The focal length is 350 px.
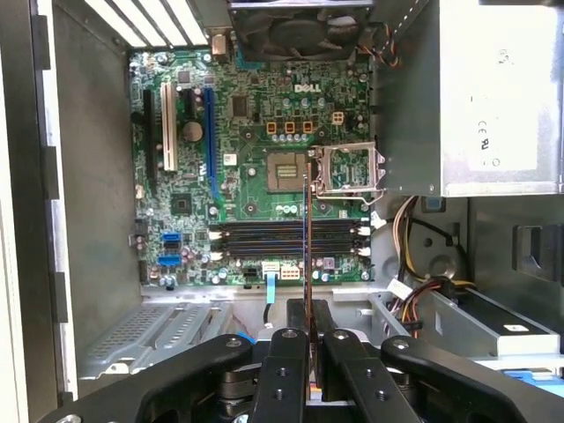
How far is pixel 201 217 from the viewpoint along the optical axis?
361 millimetres

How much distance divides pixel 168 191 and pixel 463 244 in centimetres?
31.6

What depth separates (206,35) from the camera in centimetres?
32.5

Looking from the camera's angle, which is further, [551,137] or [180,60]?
[180,60]

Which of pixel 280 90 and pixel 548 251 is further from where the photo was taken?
pixel 280 90

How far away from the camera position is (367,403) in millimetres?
75

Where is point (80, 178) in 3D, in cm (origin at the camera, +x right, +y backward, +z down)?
(-15.7, -26.9, -2.9)

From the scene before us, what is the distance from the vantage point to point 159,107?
35.1cm

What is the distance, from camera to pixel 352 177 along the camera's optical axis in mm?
357

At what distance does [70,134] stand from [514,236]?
319 mm

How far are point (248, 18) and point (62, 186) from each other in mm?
157

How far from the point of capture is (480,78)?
0.213 m

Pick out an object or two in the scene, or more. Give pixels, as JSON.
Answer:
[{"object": "ram", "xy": [307, 239]}]

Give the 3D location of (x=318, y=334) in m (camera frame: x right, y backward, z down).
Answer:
(0.013, -0.124, 0.042)

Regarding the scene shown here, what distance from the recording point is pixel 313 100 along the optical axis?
0.352m

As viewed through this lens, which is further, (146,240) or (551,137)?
(146,240)

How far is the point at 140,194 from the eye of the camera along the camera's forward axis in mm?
355

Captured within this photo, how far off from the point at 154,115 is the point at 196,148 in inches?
2.06
